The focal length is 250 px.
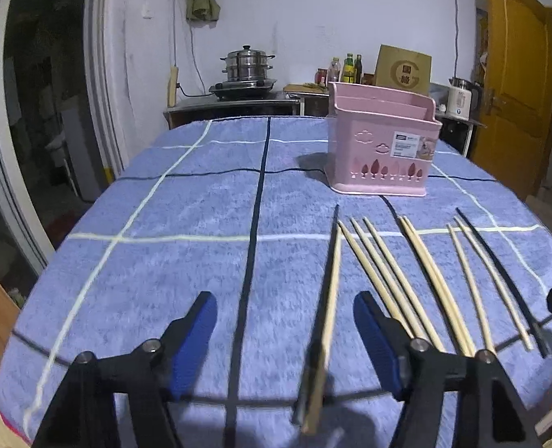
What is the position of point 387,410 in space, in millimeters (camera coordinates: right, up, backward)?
(66, -113, -108)

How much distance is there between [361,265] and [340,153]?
0.15 m

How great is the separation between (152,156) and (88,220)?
22.7 centimetres

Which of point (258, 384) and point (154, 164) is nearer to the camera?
point (258, 384)

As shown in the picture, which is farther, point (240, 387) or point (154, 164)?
point (154, 164)

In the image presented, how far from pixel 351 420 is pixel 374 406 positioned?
0.055 feet

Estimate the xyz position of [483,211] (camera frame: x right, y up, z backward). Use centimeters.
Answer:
(31.0, 2.2, -28.0)

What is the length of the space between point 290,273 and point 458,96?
1.45 meters

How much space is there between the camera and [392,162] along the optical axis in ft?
0.96

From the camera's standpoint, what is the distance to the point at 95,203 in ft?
1.06

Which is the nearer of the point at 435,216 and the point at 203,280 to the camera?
the point at 203,280

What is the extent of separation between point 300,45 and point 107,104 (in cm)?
120.6

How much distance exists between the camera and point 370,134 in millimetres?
273

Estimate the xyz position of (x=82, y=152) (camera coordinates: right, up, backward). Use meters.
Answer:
(-1.364, 0.512, -1.313)

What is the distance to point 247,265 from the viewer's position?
215 millimetres

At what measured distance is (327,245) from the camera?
23.4 centimetres

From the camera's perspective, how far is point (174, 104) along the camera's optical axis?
3.993ft

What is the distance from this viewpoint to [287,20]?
1.23m

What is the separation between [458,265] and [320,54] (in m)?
1.63

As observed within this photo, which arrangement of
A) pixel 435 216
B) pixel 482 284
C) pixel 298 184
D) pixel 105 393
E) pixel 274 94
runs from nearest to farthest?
pixel 105 393 → pixel 482 284 → pixel 435 216 → pixel 298 184 → pixel 274 94

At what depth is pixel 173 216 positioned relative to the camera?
0.923ft

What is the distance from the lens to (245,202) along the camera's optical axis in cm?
29.9

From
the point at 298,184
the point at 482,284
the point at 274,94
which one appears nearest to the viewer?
the point at 482,284
